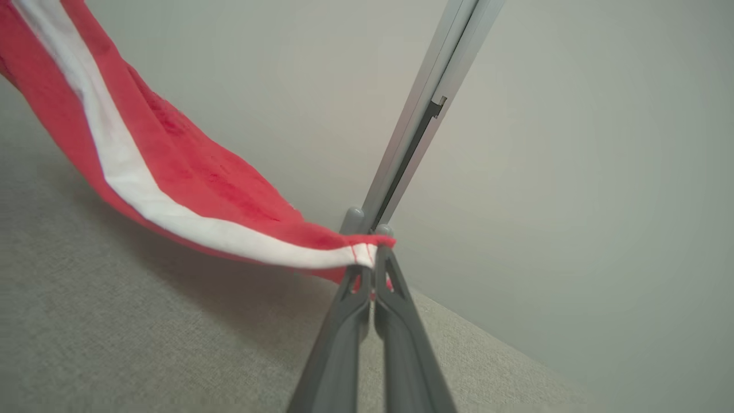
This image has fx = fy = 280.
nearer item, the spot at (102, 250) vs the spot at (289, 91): the spot at (102, 250)
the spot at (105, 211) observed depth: 222 mm
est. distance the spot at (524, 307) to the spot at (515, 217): 193 mm
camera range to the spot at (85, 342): 146 mm
